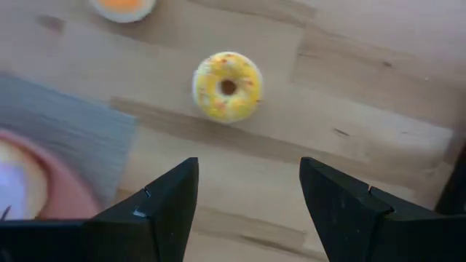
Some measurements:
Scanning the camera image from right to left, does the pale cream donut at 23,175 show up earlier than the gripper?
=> no
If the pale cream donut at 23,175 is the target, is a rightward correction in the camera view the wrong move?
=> yes
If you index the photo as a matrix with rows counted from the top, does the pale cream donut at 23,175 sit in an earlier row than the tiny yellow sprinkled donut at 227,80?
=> no
